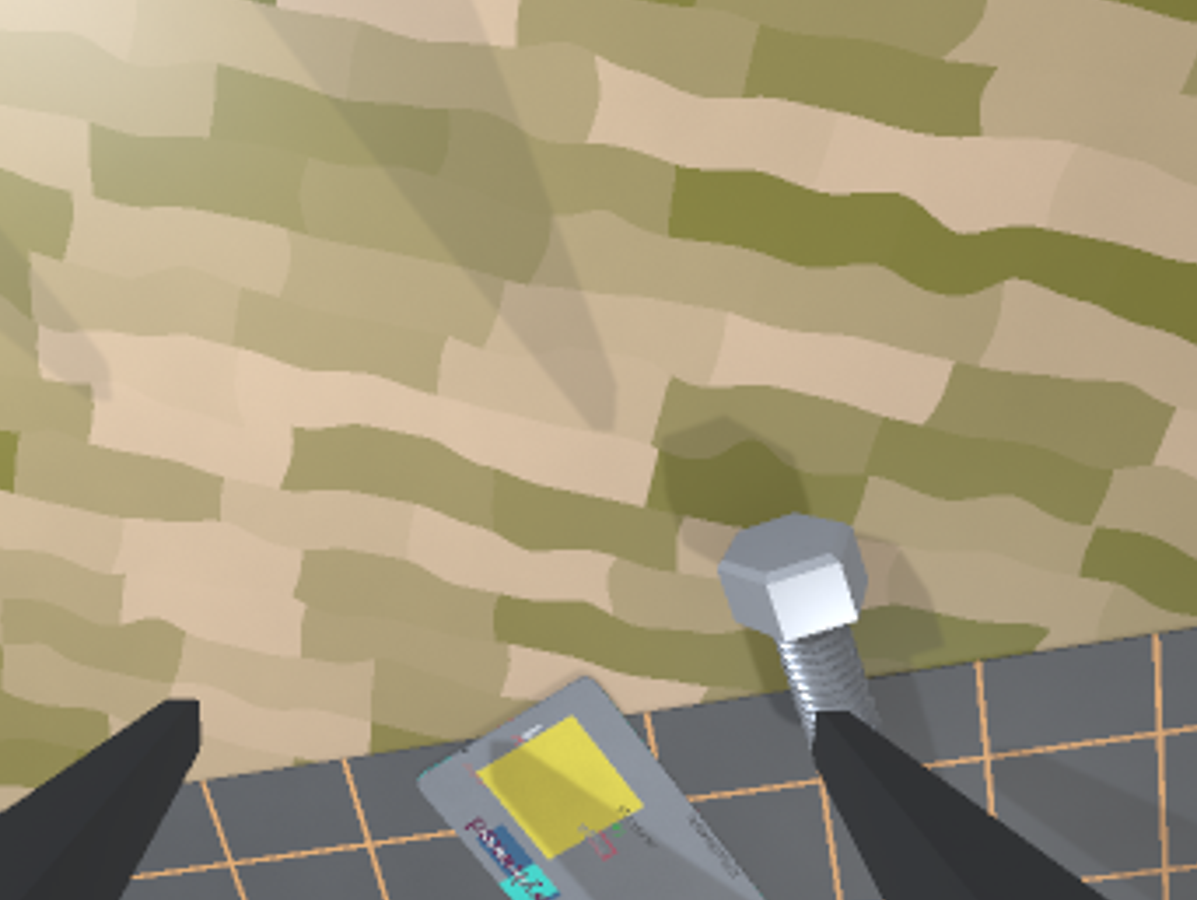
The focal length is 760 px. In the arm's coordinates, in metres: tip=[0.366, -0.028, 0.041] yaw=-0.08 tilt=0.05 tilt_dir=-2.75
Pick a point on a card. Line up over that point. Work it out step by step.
Card: at (596, 845)
Where the gripper would land: (516, 588)
Error right in the image ≈ 0.022 m
Error up in the image ≈ -0.068 m
Image right, in the arm's axes = (cos(yaw), sin(yaw)) = (cos(-0.08), sin(-0.08)) = (0.997, -0.080)
Image up, in the arm's axes = (-sin(yaw), cos(yaw)) = (0.080, 0.997)
Move = error right × image right + error up × image up = 0.022 × (0.997, -0.080) + (-0.068) × (0.080, 0.997) = (0.016, -0.070) m
Goal = tip + move = (0.366, -0.028) + (0.016, -0.070) = (0.382, -0.098) m
Distance to move = √(0.016² + (-0.070)²) = 0.072 m
Lined up to begin with (within 0.02 m)? 0.072 ≥ 0.02, so no
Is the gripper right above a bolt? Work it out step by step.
Bolt: at (810, 597)
Where the gripper would land: (516, 588)
Error right in the image ≈ 0.058 m
Error up in the image ≈ 0.014 m
Image right, in the arm's axes = (cos(yaw), sin(yaw)) = (cos(-0.08), sin(-0.08)) = (0.997, -0.080)
Image up, in the arm's axes = (-sin(yaw), cos(yaw)) = (0.080, 0.997)
Move = error right × image right + error up × image up = 0.058 × (0.997, -0.080) + 0.014 × (0.080, 0.997) = (0.059, 0.009) m
Goal = tip + move = (0.366, -0.028) + (0.059, 0.009) = (0.425, -0.019) m
Distance to move = √(0.059² + 0.009²) = 0.060 m
Lined up (within 0.02 m)? 0.060 ≥ 0.02, so no
